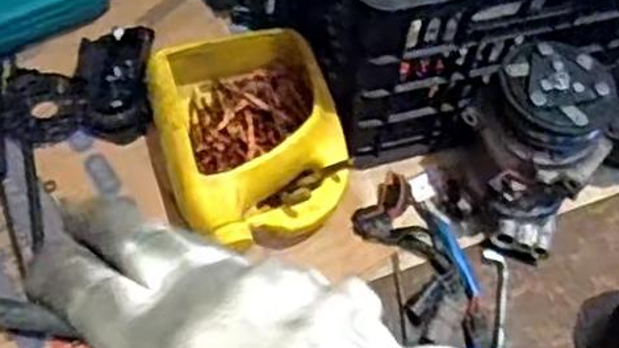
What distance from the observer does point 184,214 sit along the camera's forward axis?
846mm

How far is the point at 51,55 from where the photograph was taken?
99.8 centimetres

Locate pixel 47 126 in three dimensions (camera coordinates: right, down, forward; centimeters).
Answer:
(-29.5, -5.5, 96.4)

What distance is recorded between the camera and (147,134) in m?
0.937

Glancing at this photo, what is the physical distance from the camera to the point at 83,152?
945mm

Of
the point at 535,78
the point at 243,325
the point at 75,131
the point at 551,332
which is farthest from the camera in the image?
the point at 75,131

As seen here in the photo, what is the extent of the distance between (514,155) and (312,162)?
20.5 cm

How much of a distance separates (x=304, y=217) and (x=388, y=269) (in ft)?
0.392

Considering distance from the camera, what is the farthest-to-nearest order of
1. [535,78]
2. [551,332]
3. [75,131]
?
[75,131]
[551,332]
[535,78]

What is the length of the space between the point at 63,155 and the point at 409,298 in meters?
0.410

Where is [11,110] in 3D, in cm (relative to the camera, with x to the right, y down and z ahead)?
(-33.4, -7.2, 95.8)

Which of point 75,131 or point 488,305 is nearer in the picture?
point 488,305

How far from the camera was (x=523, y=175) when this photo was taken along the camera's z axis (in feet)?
2.641

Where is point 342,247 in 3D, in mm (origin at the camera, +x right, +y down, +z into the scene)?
(36, 78, 902)

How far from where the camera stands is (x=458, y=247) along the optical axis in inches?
35.23

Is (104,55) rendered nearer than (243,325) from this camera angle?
No

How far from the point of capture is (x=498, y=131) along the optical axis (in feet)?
2.678

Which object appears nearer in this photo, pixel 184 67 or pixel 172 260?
pixel 172 260

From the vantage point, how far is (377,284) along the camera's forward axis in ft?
2.920

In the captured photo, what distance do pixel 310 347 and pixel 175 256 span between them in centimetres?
6.3

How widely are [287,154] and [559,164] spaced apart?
27.0 cm

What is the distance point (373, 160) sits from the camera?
97.2 cm

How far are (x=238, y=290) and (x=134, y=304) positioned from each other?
0.037 meters
